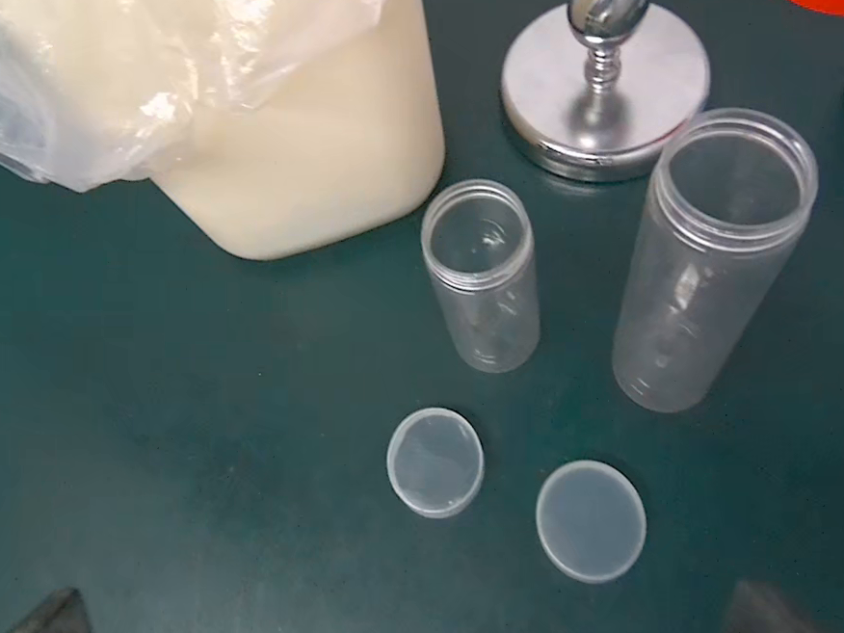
> how wide the tall jar is in inches? No need to be exact.
2 inches
